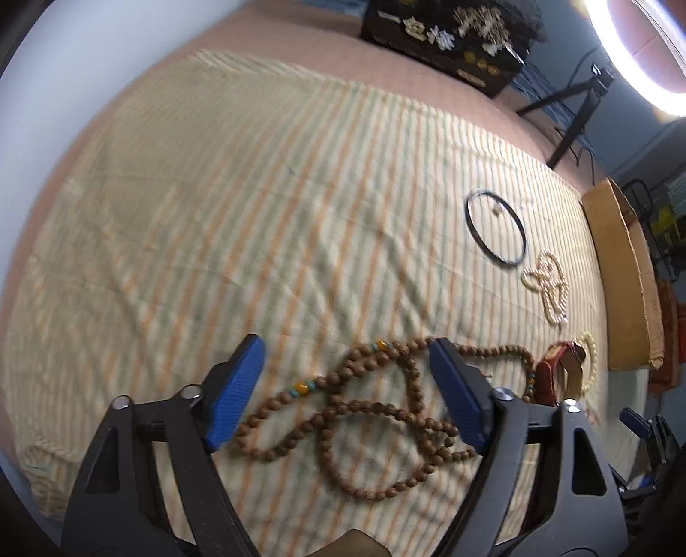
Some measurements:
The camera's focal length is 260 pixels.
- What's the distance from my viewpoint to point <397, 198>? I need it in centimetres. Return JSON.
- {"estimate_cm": 16.9}
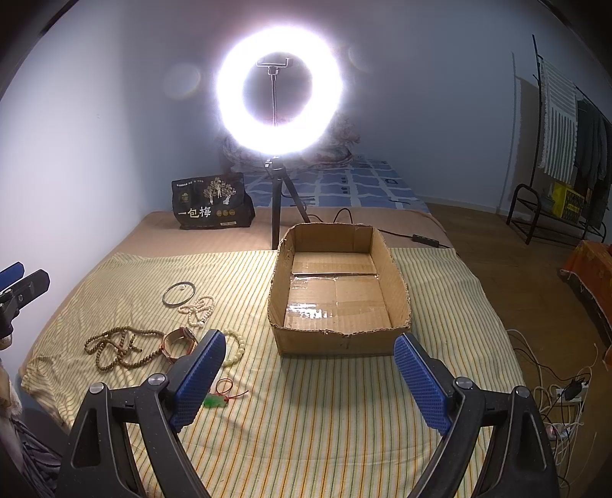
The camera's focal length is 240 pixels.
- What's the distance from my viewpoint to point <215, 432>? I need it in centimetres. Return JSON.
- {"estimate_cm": 20.3}
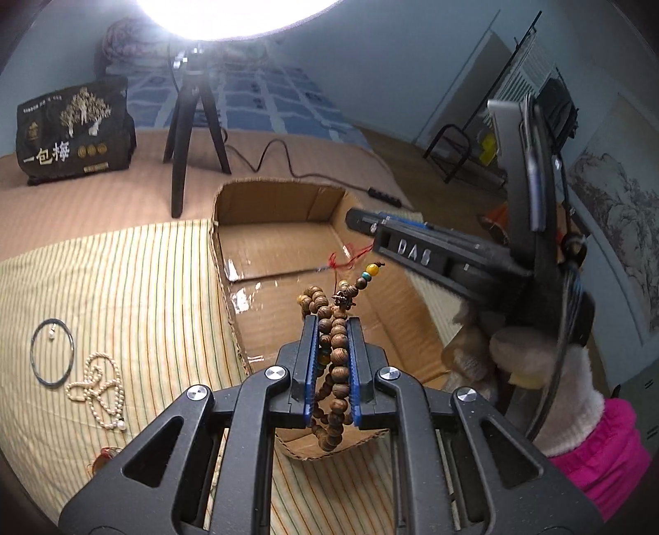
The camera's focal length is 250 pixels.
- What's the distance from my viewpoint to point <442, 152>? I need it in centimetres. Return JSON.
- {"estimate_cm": 207.5}
